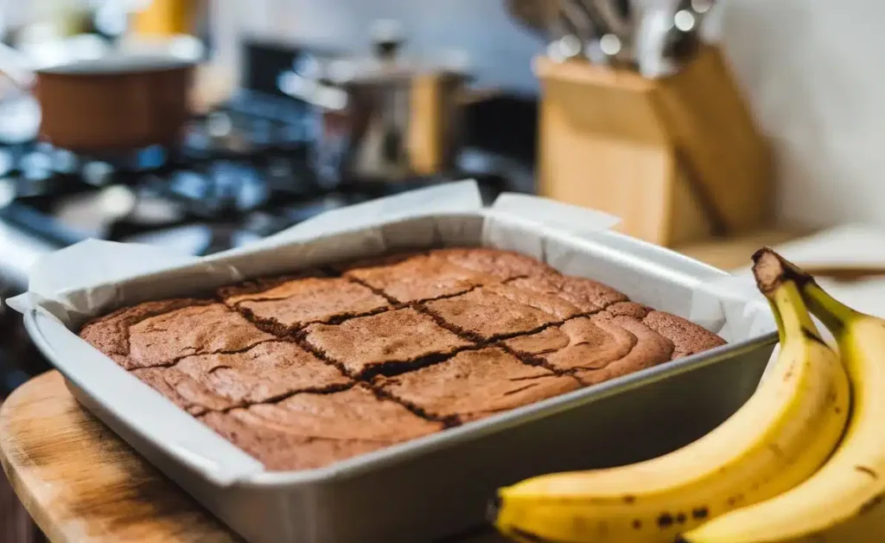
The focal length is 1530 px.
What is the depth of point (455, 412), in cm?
60.3
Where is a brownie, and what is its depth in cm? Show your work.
Location: (385, 349)
Edges: (93, 345), (716, 335)
Size in pixels = sqrt((716 - 93)^2 + (345 - 335)^2) = 623 px
True size: about 26.9 cm
Depth = focal length * true size / size in pixels = 1530 * 26.9 / 623 = 66.1 cm
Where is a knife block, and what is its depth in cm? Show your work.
Location: (655, 149)
Edges: (540, 110), (772, 188)
Size in pixels = sqrt((772 - 540)^2 + (188 - 110)^2) = 245 px
True size: about 15.1 cm
Depth = focal length * true size / size in pixels = 1530 * 15.1 / 245 = 94.3 cm
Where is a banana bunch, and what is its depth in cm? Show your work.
Location: (717, 456)
Edges: (516, 539), (882, 348)
Size in pixels = sqrt((882 - 516)^2 + (539 - 348)^2) = 413 px
True size: about 15.2 cm
Depth = focal length * true size / size in pixels = 1530 * 15.2 / 413 = 56.3 cm
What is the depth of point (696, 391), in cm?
61.1
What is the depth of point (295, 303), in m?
0.706
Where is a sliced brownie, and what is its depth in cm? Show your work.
Location: (319, 427)
Edges: (206, 424), (439, 424)
Size in pixels = 439 - 206 = 233 px
True size: about 9.1 cm
Depth = focal length * true size / size in pixels = 1530 * 9.1 / 233 = 59.8 cm
